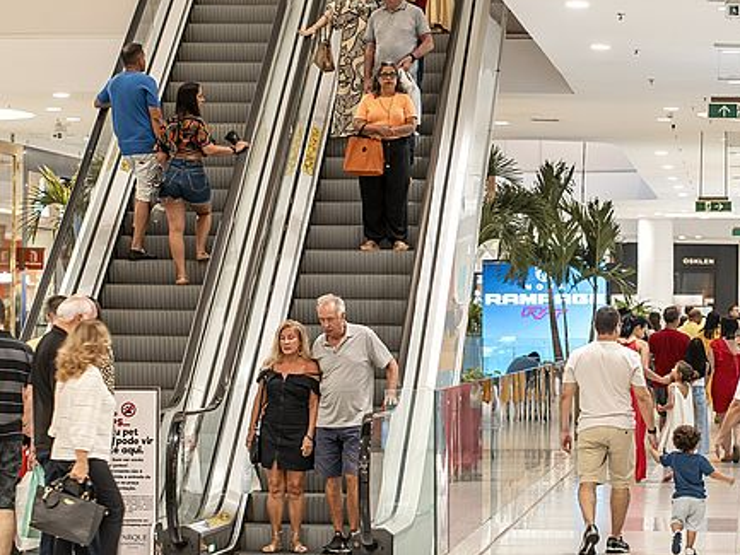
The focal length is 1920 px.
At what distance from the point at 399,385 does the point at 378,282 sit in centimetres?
163

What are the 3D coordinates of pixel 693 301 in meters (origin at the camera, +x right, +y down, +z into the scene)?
(10.20, 0.76, 60.40)

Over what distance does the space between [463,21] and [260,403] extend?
5954 millimetres

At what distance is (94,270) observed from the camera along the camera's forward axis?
13.8m

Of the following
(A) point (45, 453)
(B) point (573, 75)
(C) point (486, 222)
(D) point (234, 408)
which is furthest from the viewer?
(C) point (486, 222)

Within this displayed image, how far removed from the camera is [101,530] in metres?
9.98

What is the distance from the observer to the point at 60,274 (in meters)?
13.5

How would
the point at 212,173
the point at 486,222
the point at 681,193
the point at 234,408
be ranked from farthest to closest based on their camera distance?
the point at 681,193
the point at 486,222
the point at 212,173
the point at 234,408

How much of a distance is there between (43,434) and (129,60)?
4488 millimetres

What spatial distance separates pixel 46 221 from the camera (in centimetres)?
2611

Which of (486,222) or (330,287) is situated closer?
(330,287)

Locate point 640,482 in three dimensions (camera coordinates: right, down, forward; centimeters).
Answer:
(248, 188, 1758)

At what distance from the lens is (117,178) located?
1420 centimetres

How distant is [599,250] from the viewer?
24.6m

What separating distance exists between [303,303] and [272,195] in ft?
2.74

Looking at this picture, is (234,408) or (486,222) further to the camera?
(486,222)

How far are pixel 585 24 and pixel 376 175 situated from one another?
119 inches

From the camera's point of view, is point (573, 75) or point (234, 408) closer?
point (234, 408)

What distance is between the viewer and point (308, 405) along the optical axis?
38.3ft

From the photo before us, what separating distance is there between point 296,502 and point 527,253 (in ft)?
41.6

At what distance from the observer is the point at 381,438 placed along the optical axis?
1135 centimetres

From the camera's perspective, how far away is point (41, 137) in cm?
2526

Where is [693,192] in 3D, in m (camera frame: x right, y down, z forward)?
(6.80, -1.80, 40.23)
